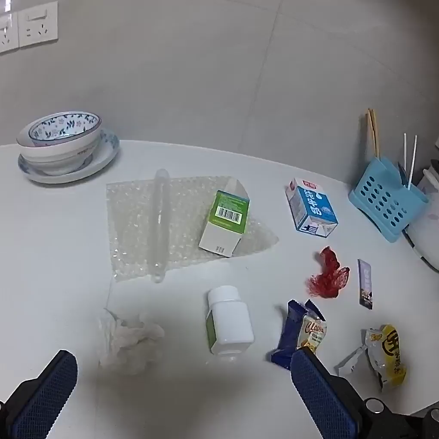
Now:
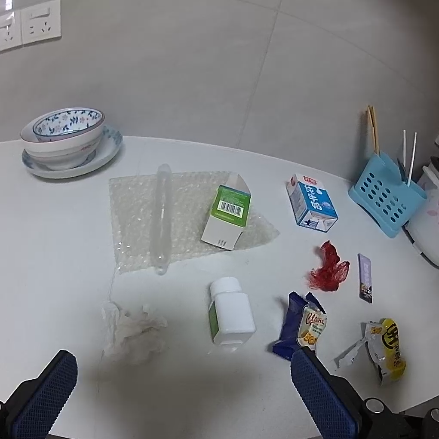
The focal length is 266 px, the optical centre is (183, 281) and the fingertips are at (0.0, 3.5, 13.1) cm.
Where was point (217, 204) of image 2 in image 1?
[215, 211]
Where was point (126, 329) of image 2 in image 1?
[122, 339]
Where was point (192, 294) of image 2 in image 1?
[189, 303]
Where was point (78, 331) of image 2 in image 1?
[74, 339]
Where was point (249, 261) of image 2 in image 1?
[247, 268]
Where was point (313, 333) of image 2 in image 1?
[312, 342]
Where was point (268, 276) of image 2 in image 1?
[267, 284]
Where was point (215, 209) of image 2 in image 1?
[212, 215]
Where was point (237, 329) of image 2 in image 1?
[235, 339]
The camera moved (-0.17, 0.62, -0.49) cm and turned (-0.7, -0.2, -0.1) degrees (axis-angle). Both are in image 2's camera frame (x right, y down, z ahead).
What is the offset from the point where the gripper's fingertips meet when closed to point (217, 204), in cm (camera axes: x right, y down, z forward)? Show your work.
Match in image 1: (215, 211)
Lens distortion: small
Without the rotation = (215, 211) rotated by (0.7, 0.2, 0.1) degrees = (216, 208)
Disparity in y = 208 - 204 = 4 px, too small to triangulate
Depth by eye ≈ 33.3 cm
Right of the camera ≈ 4.4 cm
Down from the camera ≈ -10.0 cm
Offset = (right, down, depth) - fingertips = (4.4, -10.0, 33.3) - (0.0, 3.5, 13.1) = (4.4, -13.5, 20.2) cm
Between the fingers? no
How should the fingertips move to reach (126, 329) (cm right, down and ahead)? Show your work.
Match in image 1: (122, 339)
Lens distortion: small
Without the rotation = (122, 339) rotated by (0.7, 0.2, 0.1) degrees = (123, 335)
Disparity in y = 335 - 329 = 6 px, too small to triangulate
Depth by eye ≈ 25.8 cm
Right of the camera ≈ -5.7 cm
Down from the camera ≈ 4.8 cm
Offset = (right, down, depth) - fingertips = (-5.7, 4.8, 25.8) - (0.0, 3.5, 13.1) = (-5.7, 1.3, 12.7) cm
Between the fingers? no
